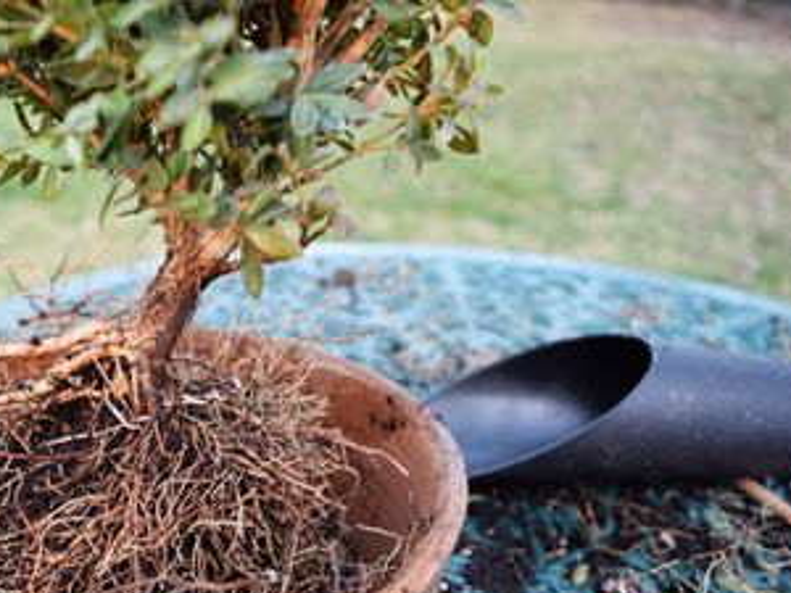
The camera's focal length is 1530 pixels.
more distant: the bonsai trunk at (180, 285) or the point at (652, 504): the point at (652, 504)
more distant: the point at (225, 85) or the point at (98, 467): the point at (98, 467)
the point at (133, 338) range from camera: 51 centimeters
the point at (652, 504) to the bonsai trunk at (180, 285) straight line: 28 centimeters
